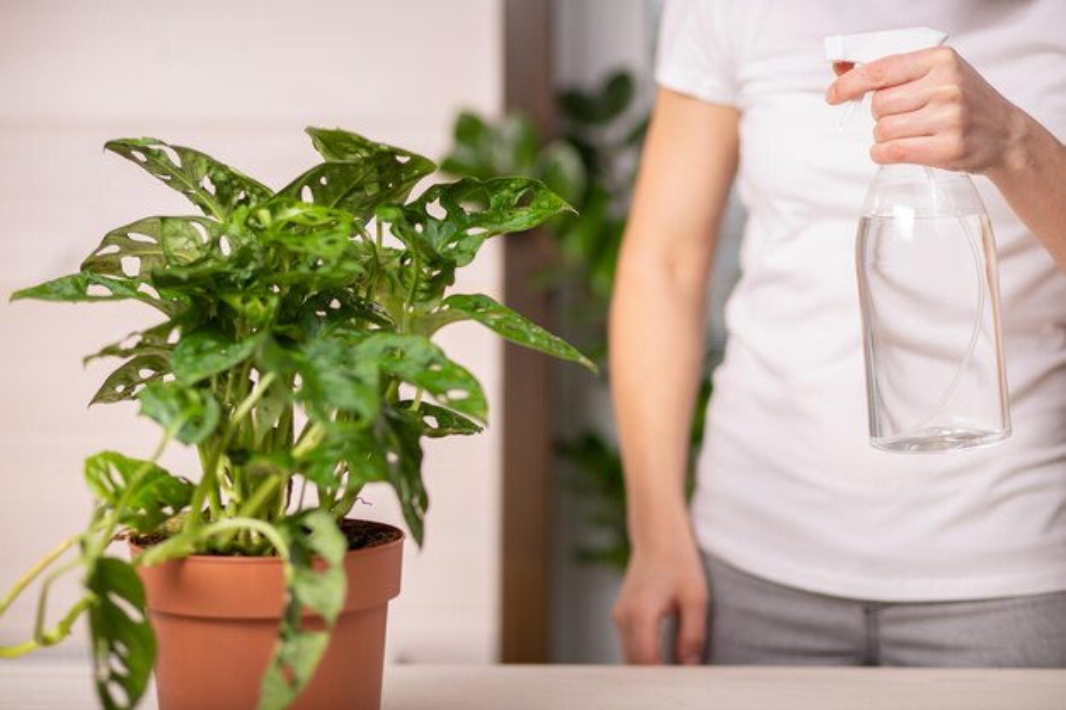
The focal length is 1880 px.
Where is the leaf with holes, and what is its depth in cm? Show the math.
Pixel: (475, 213)
Edges: (382, 217), (561, 198)
Size in the image = √((561 − 382)² + (217 − 198)²) = 180 px
Physical size ≈ 9.4 cm
Distance from the camera = focal length × physical size ÷ size in the image = 1880 × 9.4 ÷ 180 = 98.2 cm
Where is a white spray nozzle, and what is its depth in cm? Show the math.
Pixel: (877, 48)
Edges: (828, 60), (945, 33)
Size in the image = √((945 − 828)² + (60 − 33)²) = 120 px
Physical size ≈ 6.8 cm
Distance from the camera = focal length × physical size ÷ size in the image = 1880 × 6.8 ÷ 120 = 106.5 cm
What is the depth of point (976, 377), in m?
1.239
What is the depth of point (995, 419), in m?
1.211
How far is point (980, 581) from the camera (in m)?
1.282
